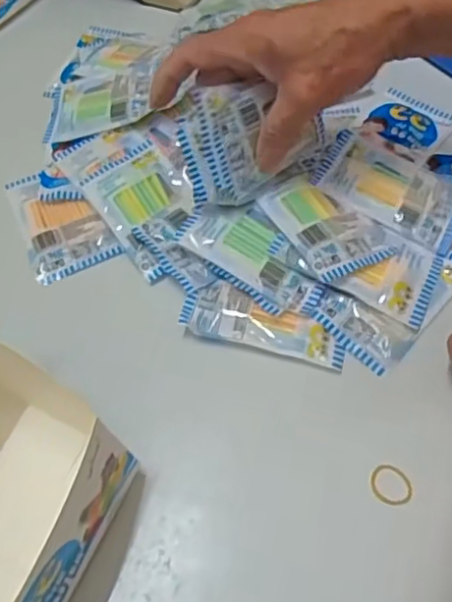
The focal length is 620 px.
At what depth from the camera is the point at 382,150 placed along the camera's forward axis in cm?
44.6

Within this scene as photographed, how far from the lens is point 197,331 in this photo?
385mm

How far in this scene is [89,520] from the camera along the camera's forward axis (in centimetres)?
29.8

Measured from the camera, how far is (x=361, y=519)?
0.34m

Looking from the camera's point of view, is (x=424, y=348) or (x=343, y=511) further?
(x=424, y=348)

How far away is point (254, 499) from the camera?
34.4 cm

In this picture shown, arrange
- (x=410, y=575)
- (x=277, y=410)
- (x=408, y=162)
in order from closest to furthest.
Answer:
1. (x=410, y=575)
2. (x=277, y=410)
3. (x=408, y=162)

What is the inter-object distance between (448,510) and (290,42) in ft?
0.87

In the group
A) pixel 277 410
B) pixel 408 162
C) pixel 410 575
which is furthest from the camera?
pixel 408 162

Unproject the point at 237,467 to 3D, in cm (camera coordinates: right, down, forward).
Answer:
(0.6, 8.8, 35.1)

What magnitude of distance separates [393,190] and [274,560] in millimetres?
244

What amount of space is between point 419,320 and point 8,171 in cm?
36.9

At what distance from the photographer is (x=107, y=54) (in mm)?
510

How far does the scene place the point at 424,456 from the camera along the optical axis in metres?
0.35

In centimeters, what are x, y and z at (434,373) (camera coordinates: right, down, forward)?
(12.1, 4.0, 37.0)

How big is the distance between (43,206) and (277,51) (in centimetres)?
20.7

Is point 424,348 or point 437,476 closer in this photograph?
point 437,476

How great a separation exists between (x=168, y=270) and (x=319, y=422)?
0.13 meters

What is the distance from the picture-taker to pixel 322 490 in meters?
0.34

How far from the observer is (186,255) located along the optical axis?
40.7cm

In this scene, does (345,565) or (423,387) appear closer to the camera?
(345,565)

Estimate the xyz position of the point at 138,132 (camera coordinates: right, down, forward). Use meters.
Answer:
(-0.068, -0.130, 0.459)

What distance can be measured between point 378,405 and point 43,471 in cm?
18.6
